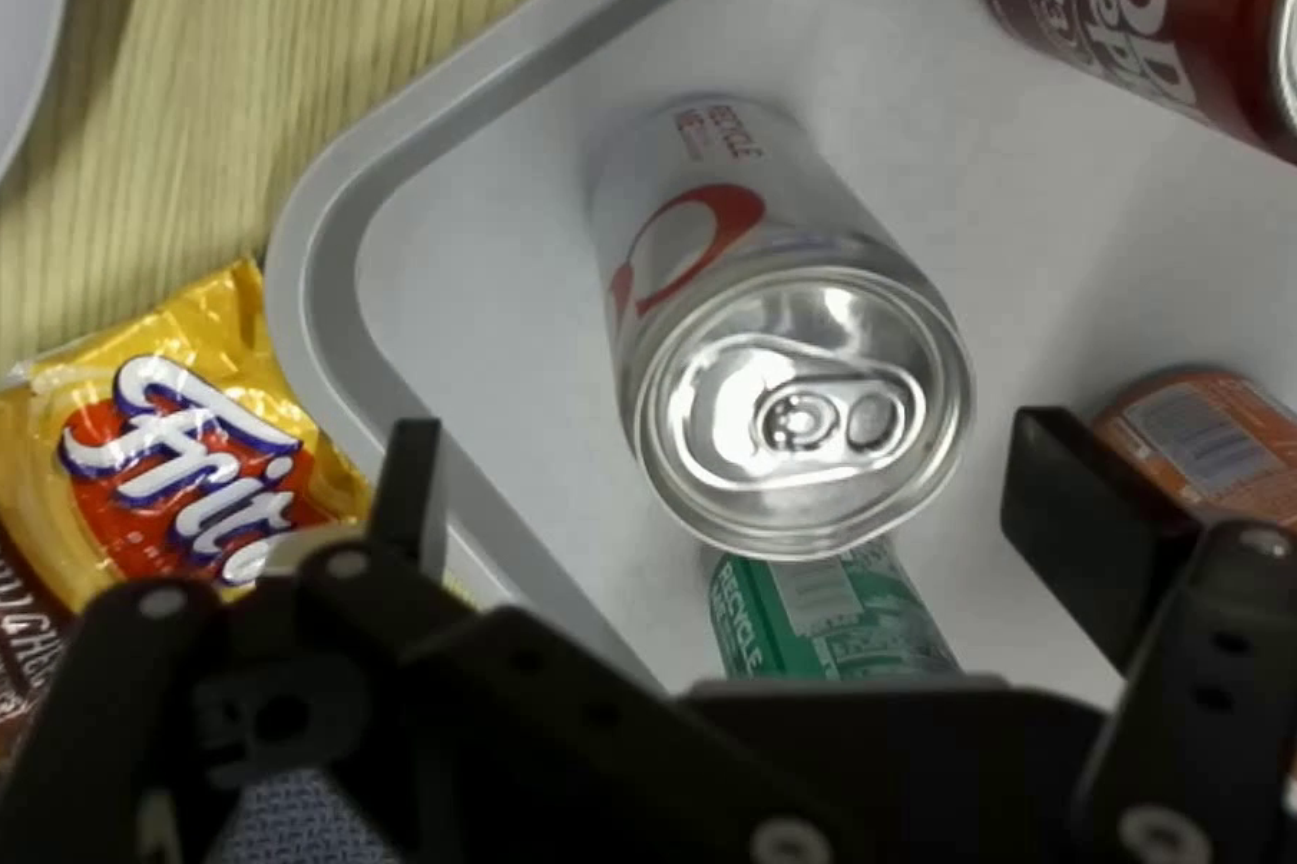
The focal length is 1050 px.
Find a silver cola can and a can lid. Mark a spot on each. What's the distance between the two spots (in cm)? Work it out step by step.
Silver cola can: at (784, 338), depth ≈ 16.0 cm
Can lid: at (803, 407), depth ≈ 16.3 cm
Gap in the image plane ≈ 1.1 cm
Depth gap = 16.3 - 16.0 = 0.3 cm
Total distance = √(gap in the image plane² + depth gap²) = √(1.1² + 0.3²) = 1.1 cm
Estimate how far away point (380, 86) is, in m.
0.254
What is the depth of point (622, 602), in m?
0.320
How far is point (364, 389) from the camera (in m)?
0.278
